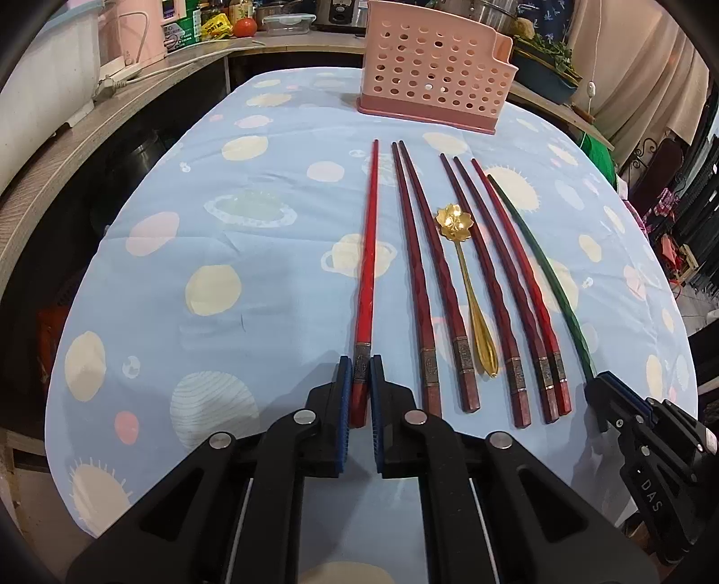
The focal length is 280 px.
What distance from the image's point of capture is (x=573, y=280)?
0.579 feet

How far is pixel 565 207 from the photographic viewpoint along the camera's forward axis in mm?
227

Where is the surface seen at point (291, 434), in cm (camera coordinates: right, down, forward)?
(-1.9, 3.8, 6.6)

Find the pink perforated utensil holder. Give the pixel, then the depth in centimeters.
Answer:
[432, 86], 24.4 centimeters

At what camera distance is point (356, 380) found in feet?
0.410

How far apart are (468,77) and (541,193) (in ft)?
0.517

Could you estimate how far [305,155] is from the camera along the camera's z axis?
8.47 inches

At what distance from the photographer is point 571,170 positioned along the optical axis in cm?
28.8

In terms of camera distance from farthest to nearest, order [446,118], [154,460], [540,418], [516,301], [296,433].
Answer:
[446,118] → [516,301] → [540,418] → [154,460] → [296,433]

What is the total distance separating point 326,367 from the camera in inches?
5.04

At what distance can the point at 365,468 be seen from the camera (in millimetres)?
105

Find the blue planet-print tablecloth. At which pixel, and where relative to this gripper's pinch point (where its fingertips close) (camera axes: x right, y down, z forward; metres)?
(225, 337), offset (-0.069, -0.011, -0.002)

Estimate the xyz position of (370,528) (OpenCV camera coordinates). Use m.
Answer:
(0.004, 0.106, 0.090)

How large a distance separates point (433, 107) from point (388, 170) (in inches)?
5.64

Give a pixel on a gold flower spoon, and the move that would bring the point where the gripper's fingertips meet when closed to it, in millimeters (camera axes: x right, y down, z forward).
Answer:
(463, 270), offset (66, -48, 37)

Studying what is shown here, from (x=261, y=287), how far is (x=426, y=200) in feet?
0.433

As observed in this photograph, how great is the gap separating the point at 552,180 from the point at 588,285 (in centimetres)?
15.5

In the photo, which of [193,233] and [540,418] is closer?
[540,418]

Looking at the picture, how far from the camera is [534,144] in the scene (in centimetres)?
30.8

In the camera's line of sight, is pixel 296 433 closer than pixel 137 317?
Yes
